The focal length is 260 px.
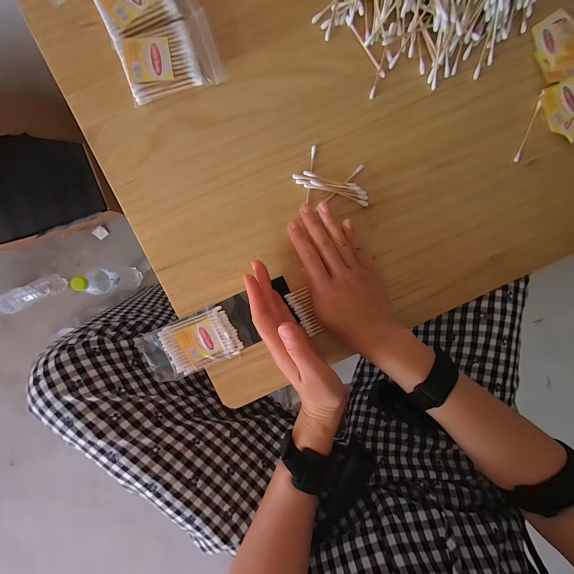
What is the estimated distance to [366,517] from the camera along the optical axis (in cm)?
28.3

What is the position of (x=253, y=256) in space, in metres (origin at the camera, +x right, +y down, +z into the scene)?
(-0.038, -0.035, 0.298)

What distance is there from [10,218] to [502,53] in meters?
1.070

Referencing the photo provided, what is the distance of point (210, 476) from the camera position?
29.7 cm

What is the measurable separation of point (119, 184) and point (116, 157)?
2.7cm

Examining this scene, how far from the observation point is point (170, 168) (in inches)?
11.15

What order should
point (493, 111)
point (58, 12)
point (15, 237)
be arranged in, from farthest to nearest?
1. point (15, 237)
2. point (493, 111)
3. point (58, 12)

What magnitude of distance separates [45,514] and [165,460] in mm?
1245

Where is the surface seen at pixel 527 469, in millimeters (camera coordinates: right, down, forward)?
(221, 168, 232)

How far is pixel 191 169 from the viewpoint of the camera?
28.4 centimetres

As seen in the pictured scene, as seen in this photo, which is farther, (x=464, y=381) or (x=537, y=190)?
(x=537, y=190)

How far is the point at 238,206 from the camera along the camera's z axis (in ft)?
0.951

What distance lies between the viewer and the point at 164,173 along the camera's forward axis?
0.927 ft

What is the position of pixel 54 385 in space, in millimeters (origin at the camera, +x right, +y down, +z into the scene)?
(-246, 104, 273)

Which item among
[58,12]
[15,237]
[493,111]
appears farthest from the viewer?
[15,237]

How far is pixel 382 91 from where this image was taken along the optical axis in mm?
286

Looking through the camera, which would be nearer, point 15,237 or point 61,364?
point 61,364

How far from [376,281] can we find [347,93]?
20.8 centimetres

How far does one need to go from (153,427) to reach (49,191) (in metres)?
0.717

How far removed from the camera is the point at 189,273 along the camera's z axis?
0.296m

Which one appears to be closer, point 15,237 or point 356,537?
point 356,537

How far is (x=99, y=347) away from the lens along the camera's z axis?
0.299m

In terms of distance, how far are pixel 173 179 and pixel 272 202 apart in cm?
11.0
